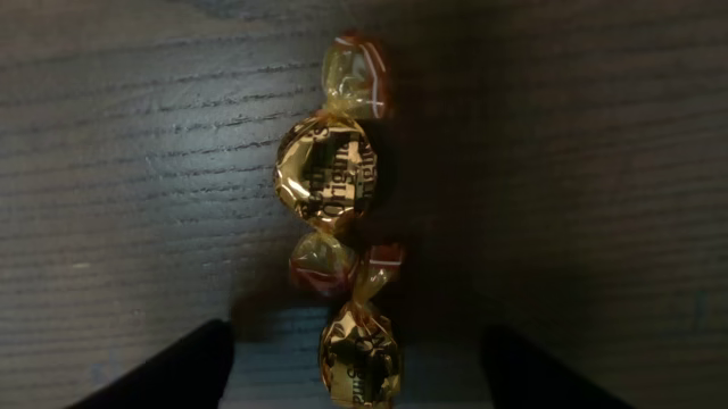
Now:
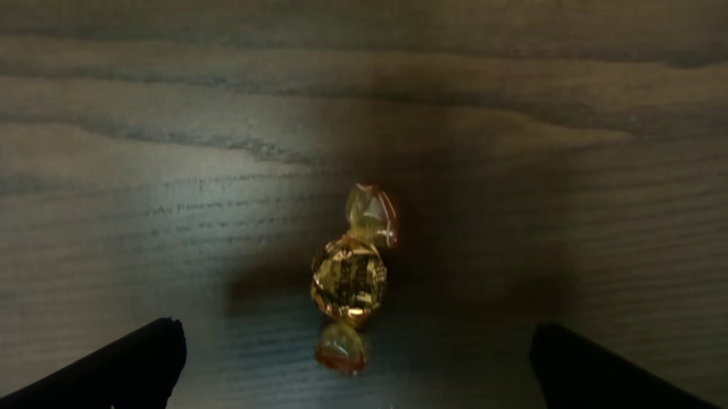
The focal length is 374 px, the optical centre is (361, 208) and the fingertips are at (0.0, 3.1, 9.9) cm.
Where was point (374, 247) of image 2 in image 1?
[357, 124]
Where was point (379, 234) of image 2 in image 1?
[364, 104]
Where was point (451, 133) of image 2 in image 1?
out of view
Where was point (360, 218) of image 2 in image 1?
[339, 85]
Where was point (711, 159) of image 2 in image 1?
out of view
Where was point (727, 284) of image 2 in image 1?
out of view
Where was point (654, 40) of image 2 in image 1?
out of view
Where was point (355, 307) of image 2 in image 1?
[332, 205]
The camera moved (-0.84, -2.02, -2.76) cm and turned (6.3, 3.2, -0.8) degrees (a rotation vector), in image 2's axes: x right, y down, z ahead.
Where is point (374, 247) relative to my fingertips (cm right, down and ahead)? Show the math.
Match in image 1: (357, 124)
Lens distortion: small
With the camera's turn undone = (357, 124) rotated by (-6.3, -3.2, 0.8) degrees = (337, 166)
Parallax in y = 166 - 247 = -81 px
Pixels from centre = 166 - 208 = -42 px
Depth = (focal length · move down - pixels from centre · move ahead) / parallax = (374 · (-2.02) - (-42) · (-2.76)) / (-81) = (-755.48 - 115.92) / (-81) = -871.4 / (-81) = 10.8 cm
Right of the camera = (x - centre x) · depth / focal length = (374 - 361) · 10.8 / 374 = 0.4 cm
Down from the camera = (y - centre y) · depth / focal length = (247 - 208) · 10.8 / 374 = 1.1 cm
Offset = (right, down, depth) - fingertips = (0.4, 1.1, 10.8) - (0.0, 3.1, 9.9) = (0.4, -2.0, 0.9) cm
Is that point where the fingertips would close? no
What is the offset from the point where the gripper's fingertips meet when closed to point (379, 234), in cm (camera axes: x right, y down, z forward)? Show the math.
Match in image 1: (364, 104)
Lens distortion: small
With the camera's turn undone = (364, 104) rotated by (-6.3, -3.2, 0.8) degrees = (344, 147)
Parallax in y = 147 - 234 = -87 px
Pixels from centre = 147 - 208 = -61 px
Depth = (focal length · move down - pixels from centre · move ahead) / parallax = (374 · (-2.02) - (-61) · (-2.76)) / (-87) = (-755.48 - 168.36) / (-87) = -923.84 / (-87) = 10.6 cm
Right of the camera = (x - centre x) · depth / focal length = (379 - 361) · 10.6 / 374 = 0.5 cm
Down from the camera = (y - centre y) · depth / focal length = (234 - 208) · 10.6 / 374 = 0.7 cm
Offset = (right, down, depth) - fingertips = (0.5, 0.7, 10.6) - (0.0, 3.1, 9.9) = (0.5, -2.4, 0.7) cm
Is that point where the fingertips would close? no
